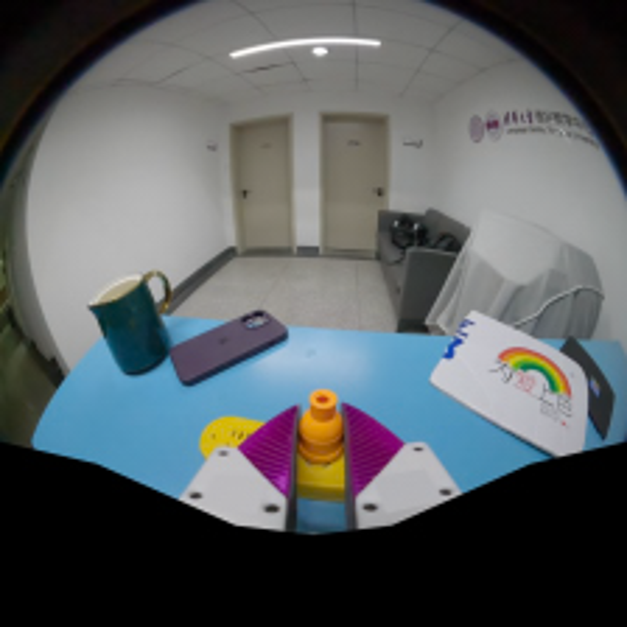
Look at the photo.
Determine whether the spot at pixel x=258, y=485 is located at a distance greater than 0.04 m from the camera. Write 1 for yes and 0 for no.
1
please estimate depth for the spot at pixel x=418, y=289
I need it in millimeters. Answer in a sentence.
From the viewpoint of this photo, the spot at pixel x=418, y=289 is 1498 mm away.
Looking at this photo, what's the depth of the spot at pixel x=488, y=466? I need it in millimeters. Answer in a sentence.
In camera coordinates, the spot at pixel x=488, y=466 has a depth of 155 mm.
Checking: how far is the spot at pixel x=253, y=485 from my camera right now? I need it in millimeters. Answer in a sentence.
The z-distance from the camera to the spot at pixel x=253, y=485 is 72 mm.
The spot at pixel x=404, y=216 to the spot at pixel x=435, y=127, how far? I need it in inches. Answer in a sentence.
In the real scene, the spot at pixel x=404, y=216 and the spot at pixel x=435, y=127 are separated by 61.3 in, point to point.
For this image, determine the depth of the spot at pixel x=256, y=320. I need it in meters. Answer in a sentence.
Along the camera's viewing axis, the spot at pixel x=256, y=320 is 0.372 m out.
